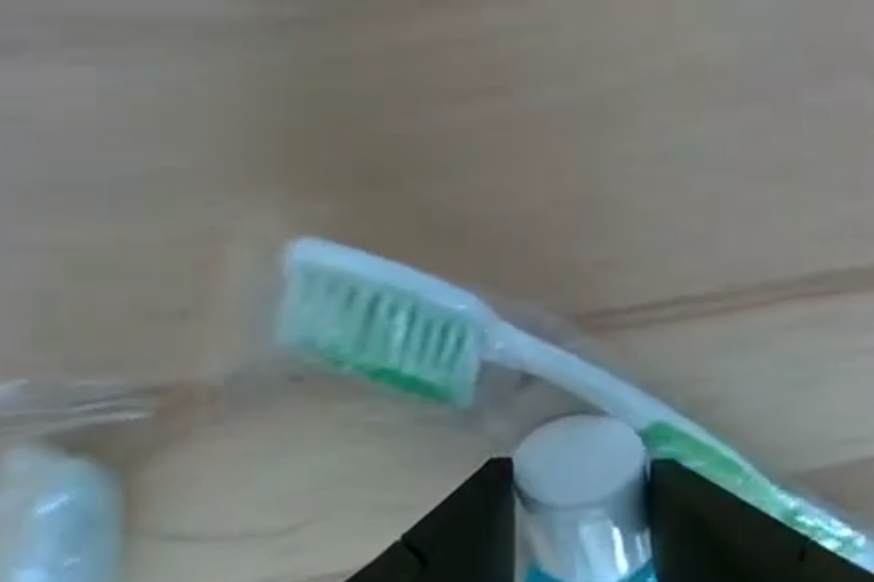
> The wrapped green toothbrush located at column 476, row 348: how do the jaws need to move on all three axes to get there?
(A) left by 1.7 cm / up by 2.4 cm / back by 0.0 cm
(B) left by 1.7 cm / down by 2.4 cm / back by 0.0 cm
(A) left by 1.7 cm / up by 2.4 cm / back by 0.0 cm
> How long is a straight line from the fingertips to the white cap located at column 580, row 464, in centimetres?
0.8 cm
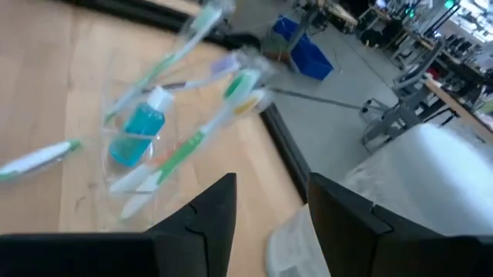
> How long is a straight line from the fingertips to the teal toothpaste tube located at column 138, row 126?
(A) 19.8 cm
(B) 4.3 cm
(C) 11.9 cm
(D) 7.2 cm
(A) 19.8 cm
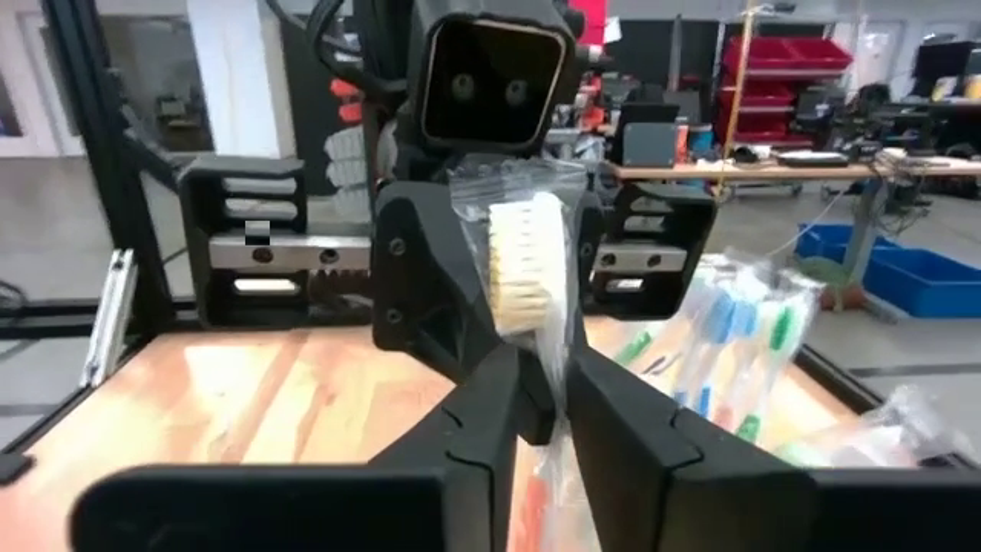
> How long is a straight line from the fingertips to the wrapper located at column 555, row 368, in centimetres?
0.4 cm
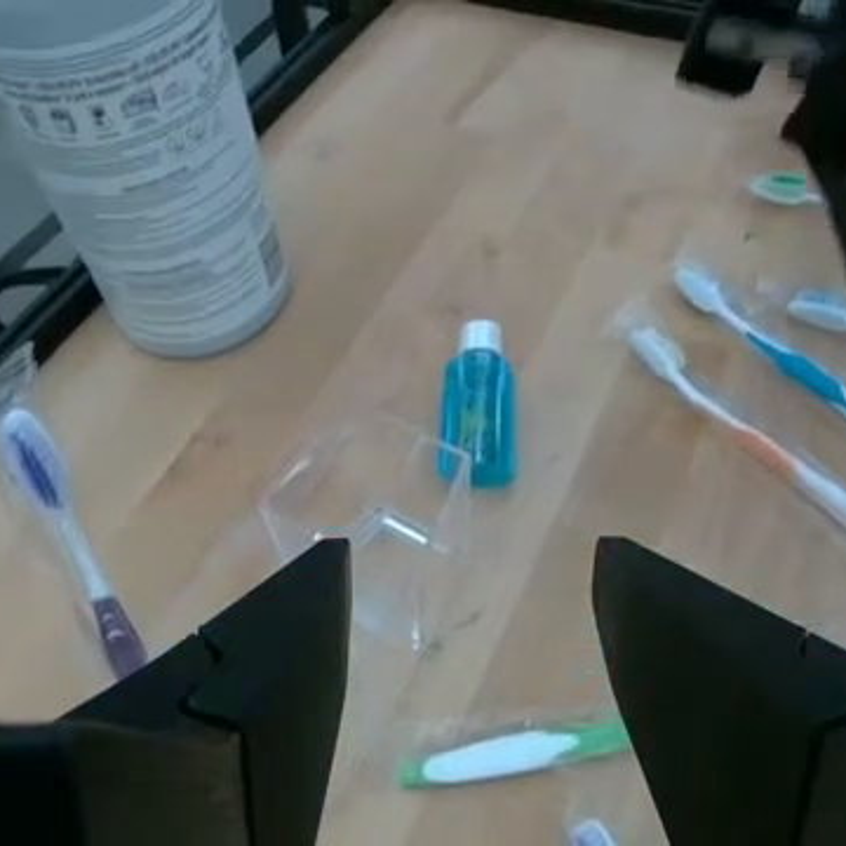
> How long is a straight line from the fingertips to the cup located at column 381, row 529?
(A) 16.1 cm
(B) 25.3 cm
(B) 25.3 cm
